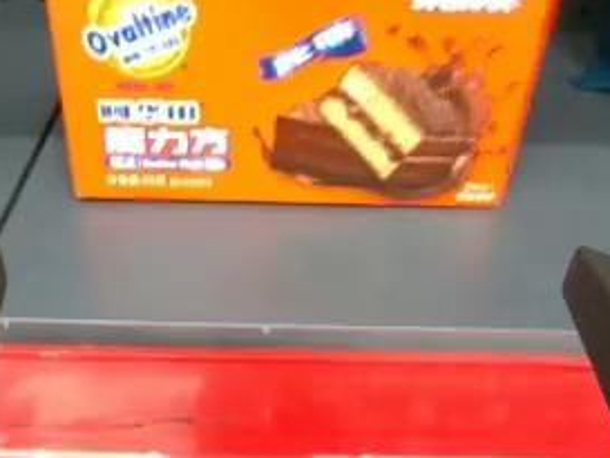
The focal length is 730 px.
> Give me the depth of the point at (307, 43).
about 29.2 centimeters
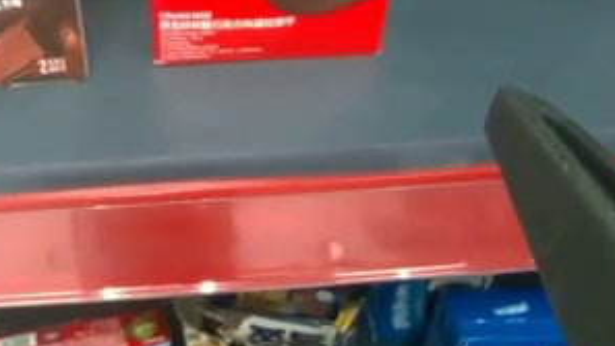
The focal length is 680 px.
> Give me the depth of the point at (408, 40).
about 31.7 centimeters
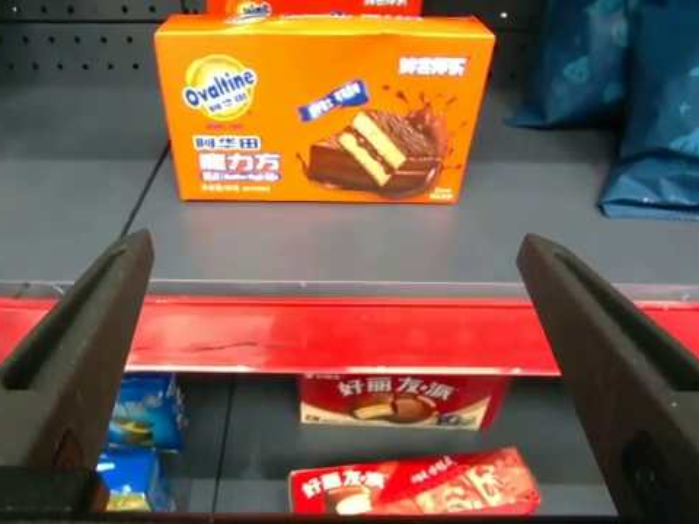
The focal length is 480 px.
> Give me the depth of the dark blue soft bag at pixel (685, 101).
about 31.9 centimeters
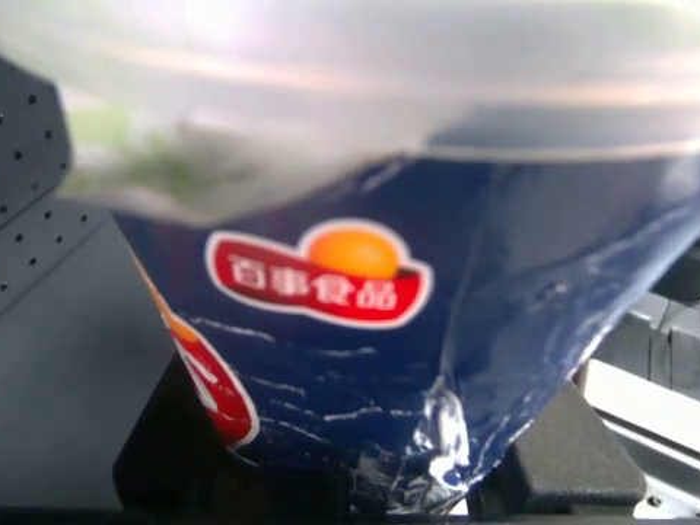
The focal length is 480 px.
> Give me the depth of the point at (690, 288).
about 50.1 centimeters
